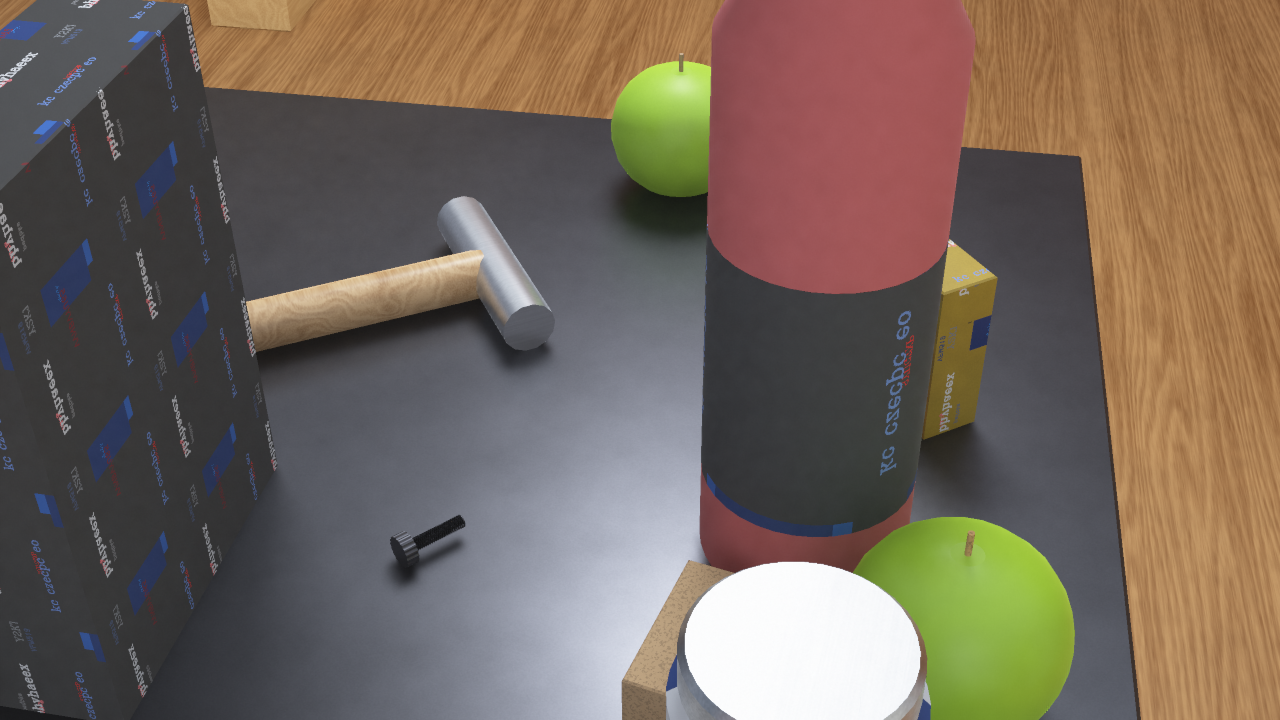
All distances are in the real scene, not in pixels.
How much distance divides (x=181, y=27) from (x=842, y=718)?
34.6 cm

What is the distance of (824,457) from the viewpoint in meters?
0.58

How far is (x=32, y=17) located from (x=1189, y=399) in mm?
1429

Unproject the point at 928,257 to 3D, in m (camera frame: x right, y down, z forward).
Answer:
(0.101, -0.036, 0.540)

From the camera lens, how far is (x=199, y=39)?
2.44m

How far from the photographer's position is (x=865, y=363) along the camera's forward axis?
0.55 m

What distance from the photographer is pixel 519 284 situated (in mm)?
765

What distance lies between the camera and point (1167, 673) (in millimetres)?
1395

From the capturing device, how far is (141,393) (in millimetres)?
561

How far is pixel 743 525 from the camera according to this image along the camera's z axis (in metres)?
0.61

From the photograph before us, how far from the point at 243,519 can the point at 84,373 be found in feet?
0.53

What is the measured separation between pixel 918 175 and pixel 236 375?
11.71 inches

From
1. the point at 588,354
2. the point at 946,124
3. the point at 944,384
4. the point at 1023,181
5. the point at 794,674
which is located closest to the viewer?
the point at 794,674

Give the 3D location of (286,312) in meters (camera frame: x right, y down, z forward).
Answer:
(-0.172, -0.023, 0.754)

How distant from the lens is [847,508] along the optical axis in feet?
1.95

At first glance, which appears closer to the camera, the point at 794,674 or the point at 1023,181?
the point at 794,674

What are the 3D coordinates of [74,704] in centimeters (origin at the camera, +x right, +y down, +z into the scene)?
(-21.1, 12.8, 57.7)

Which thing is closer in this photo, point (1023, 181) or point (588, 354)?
point (588, 354)

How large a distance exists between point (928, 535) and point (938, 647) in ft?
0.14

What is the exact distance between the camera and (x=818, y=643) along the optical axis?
16.11 inches

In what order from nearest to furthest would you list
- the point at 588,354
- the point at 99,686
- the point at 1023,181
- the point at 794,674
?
1. the point at 794,674
2. the point at 99,686
3. the point at 588,354
4. the point at 1023,181

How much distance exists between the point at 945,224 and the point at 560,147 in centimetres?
42.2
